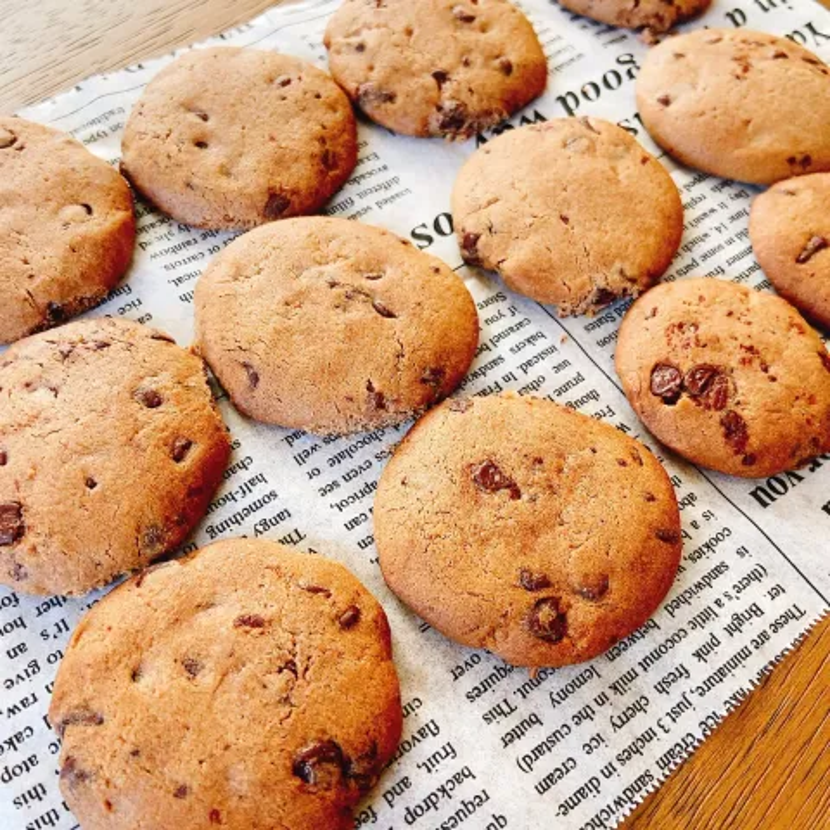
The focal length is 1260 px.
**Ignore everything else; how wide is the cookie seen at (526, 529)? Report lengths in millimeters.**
62mm.

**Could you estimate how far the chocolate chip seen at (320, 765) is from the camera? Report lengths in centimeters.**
23.0cm.

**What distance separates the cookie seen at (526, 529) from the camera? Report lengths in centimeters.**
25.3cm.

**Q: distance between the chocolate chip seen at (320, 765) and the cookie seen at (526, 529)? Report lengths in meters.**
0.061m.

